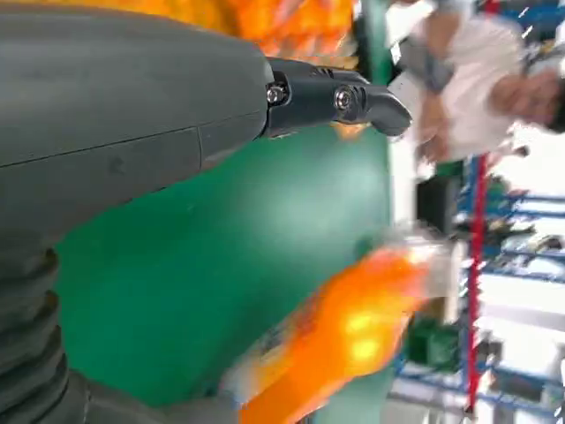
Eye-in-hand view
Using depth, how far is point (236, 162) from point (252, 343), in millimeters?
225mm

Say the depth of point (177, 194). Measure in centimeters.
36.5cm

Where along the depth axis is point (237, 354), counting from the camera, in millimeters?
457mm

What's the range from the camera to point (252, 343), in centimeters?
47.9cm

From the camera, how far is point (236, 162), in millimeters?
435mm

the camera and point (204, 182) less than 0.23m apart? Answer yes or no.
No

